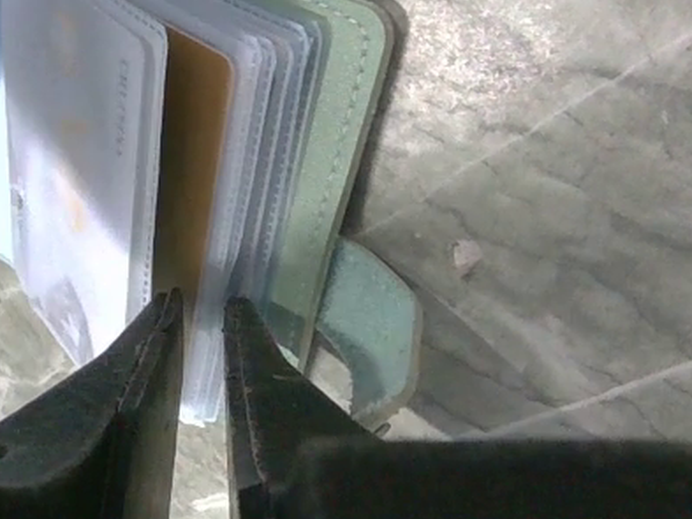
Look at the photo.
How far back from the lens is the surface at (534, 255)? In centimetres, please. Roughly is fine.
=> roughly 12 cm
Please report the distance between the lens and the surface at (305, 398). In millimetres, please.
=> roughly 93 mm
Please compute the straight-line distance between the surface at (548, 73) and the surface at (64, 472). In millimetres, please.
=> roughly 80 mm
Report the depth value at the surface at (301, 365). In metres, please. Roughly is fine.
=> roughly 0.15 m
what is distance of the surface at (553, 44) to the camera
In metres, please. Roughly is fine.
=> roughly 0.10 m
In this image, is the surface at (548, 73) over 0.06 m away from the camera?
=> yes
